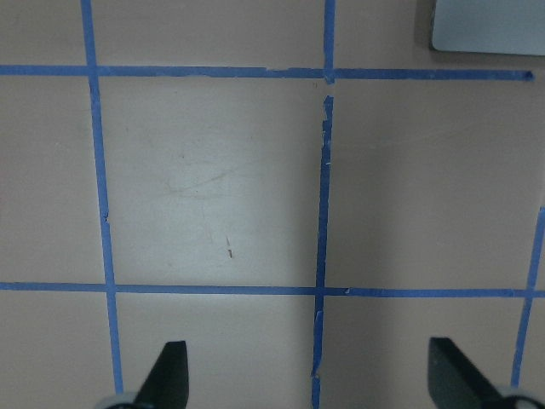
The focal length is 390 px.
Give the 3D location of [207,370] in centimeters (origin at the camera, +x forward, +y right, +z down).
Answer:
(48.7, -8.5, 20.6)

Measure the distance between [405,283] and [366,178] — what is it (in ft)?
0.437

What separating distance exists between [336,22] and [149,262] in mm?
329

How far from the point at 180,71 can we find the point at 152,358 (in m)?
0.340

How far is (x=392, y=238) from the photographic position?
44.3 centimetres

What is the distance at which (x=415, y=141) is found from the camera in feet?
1.369

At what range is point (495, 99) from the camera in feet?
1.330

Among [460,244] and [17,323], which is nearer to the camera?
[460,244]

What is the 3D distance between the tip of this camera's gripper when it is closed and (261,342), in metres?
0.336

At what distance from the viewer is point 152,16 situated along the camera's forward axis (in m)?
0.391

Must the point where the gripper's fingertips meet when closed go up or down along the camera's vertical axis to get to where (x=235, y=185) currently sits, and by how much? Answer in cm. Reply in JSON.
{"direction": "up", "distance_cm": 7.9}

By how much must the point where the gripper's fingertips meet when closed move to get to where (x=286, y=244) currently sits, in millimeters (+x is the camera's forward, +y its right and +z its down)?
(286, 0, -12)

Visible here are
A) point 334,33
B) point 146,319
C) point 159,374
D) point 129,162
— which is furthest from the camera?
point 146,319

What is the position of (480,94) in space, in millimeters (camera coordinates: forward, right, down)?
(404, 210, -113)

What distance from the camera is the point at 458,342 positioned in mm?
473

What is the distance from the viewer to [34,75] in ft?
1.333

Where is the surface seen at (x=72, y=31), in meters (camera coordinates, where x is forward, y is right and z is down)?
(0.396, -0.205, -0.173)

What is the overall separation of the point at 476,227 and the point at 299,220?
19.7cm

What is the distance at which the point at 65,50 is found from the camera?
400mm

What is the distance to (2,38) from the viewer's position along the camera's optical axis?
0.398 metres

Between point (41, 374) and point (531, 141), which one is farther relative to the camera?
point (41, 374)

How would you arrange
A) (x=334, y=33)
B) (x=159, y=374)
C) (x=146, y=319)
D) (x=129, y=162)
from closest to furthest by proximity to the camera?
(x=159, y=374) < (x=334, y=33) < (x=129, y=162) < (x=146, y=319)

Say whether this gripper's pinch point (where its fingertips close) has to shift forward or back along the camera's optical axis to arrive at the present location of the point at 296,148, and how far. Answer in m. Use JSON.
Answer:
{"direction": "forward", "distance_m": 0.260}

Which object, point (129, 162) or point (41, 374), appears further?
point (41, 374)

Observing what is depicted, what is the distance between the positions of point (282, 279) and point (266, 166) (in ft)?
0.437

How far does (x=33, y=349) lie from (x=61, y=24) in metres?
0.380

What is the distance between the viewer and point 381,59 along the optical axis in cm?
39.8
